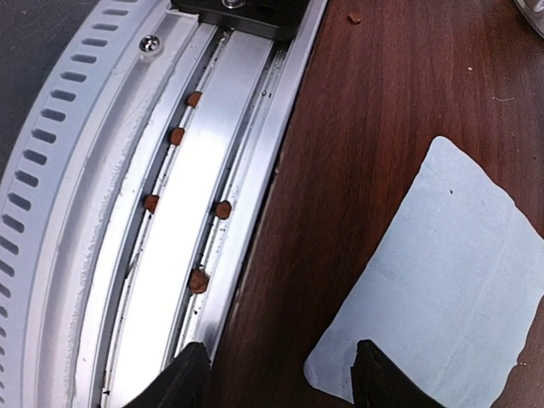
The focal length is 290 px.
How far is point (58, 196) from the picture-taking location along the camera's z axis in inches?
4.03

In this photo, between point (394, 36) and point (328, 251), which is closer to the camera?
point (328, 251)

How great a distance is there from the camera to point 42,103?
0.107 metres

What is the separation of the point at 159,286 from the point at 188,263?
1.6 centimetres

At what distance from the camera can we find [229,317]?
10.8 cm

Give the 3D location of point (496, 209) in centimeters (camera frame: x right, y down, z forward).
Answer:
(12.6, 0.4, 13.1)

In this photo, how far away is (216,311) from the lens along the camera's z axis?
10.7 cm

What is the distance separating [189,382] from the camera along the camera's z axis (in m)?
0.073

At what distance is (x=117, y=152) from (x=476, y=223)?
0.178 meters

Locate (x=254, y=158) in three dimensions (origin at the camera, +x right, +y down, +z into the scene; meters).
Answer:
(-0.009, -0.018, 0.118)

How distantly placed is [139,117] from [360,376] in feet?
0.444

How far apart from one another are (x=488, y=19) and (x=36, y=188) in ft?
1.102

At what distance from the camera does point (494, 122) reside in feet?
0.468

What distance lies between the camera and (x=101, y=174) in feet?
0.352

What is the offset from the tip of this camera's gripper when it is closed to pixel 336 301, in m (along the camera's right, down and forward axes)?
(0.023, -0.013, 0.022)

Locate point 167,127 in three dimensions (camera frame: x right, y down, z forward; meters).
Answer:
(-0.047, -0.032, 0.116)

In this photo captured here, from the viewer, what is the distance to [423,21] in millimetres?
149

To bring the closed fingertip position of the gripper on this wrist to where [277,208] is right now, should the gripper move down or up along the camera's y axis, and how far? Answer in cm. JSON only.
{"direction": "up", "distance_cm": 5.2}

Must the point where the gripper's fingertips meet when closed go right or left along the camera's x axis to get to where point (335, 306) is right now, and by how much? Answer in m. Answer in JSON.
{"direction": "right", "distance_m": 0.023}

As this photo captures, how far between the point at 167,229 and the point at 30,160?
3.18 inches

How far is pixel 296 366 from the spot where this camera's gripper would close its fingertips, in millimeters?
22

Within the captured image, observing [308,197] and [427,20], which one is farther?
[427,20]

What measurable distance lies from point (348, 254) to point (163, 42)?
0.434 ft

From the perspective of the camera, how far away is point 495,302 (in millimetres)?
122
